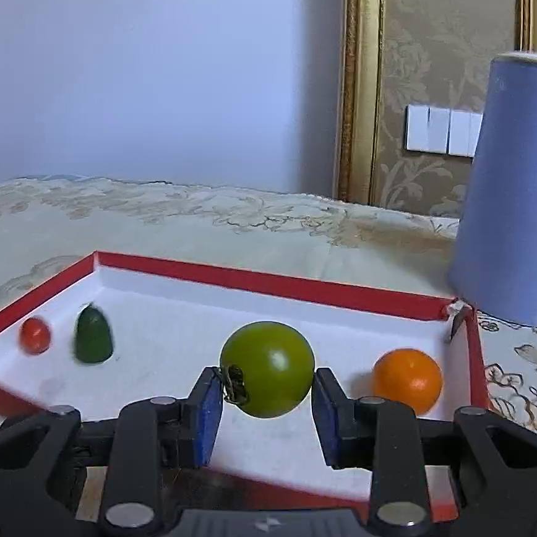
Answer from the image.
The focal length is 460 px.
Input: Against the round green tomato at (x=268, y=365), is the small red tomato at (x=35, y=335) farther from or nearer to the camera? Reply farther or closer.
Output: farther
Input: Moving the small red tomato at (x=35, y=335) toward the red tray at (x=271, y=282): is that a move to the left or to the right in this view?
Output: right
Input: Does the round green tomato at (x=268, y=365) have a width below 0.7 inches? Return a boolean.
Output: false
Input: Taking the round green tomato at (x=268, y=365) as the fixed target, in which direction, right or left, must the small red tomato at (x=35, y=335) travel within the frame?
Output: right
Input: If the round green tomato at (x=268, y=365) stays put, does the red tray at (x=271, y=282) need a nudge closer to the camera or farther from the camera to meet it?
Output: closer
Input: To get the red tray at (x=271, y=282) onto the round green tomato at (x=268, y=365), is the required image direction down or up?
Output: down
